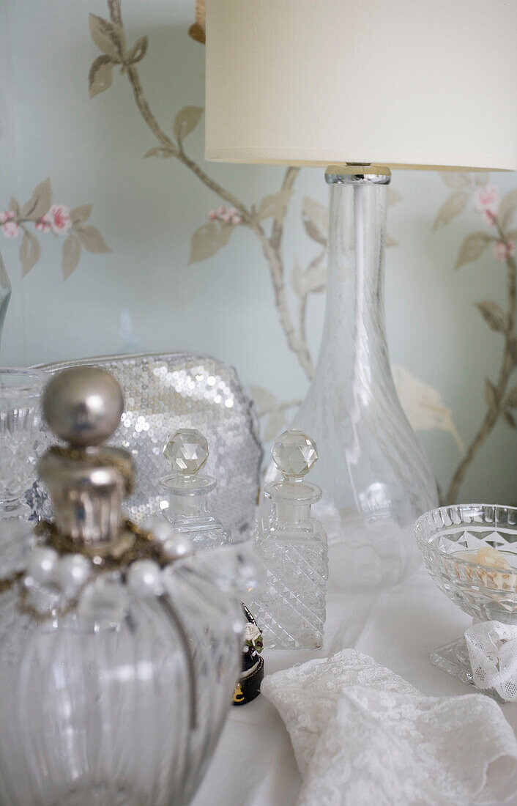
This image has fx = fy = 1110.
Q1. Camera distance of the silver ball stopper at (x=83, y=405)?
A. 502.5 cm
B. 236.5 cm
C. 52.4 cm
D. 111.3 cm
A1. C. 52.4 cm

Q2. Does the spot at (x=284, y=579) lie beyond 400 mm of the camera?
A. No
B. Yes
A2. B. Yes

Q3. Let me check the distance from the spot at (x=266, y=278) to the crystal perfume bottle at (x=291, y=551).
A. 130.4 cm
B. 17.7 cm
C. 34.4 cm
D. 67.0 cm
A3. C. 34.4 cm

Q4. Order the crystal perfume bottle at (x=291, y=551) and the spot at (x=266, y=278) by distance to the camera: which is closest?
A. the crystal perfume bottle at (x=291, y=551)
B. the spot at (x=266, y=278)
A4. A. the crystal perfume bottle at (x=291, y=551)

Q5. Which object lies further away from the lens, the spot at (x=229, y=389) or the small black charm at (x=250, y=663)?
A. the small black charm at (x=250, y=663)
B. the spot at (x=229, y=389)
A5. B. the spot at (x=229, y=389)

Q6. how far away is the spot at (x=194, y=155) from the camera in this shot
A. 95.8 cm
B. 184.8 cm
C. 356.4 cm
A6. A. 95.8 cm

